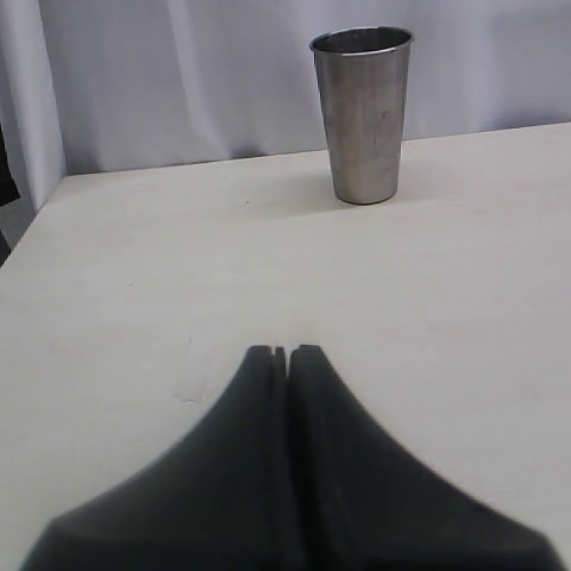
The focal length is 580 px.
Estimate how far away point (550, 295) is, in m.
0.415
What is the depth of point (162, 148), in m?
0.675
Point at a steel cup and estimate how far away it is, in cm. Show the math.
Position in the image: (363, 113)
Endpoints: (358, 29), (388, 199)
Apparent span = √((388 - 358)² + (199 - 29)²) = 173 px
True span ≈ 16.2 cm
Depth = focal length · true span / apparent span = 580 · 16.2 / 173 = 54.3 cm
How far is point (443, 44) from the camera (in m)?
0.628
